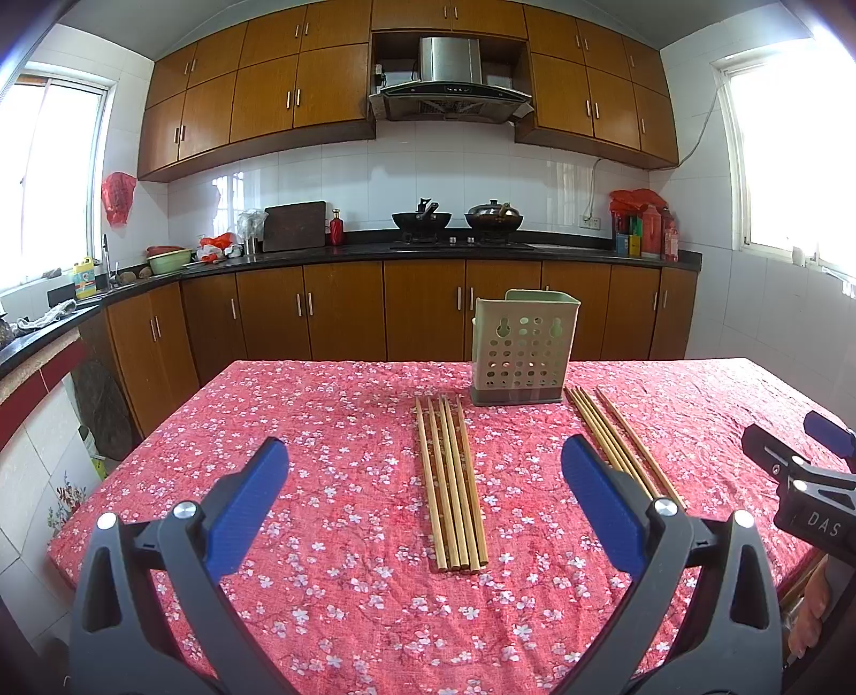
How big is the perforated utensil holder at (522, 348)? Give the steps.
Physical size ≈ 15.6 cm
Edge pixels: (523, 404), (527, 290)
Apparent size = √((527 − 523)² + (404 − 290)²) = 114 px
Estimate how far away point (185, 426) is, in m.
0.344
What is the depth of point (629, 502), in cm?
6.7
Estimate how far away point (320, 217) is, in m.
1.819
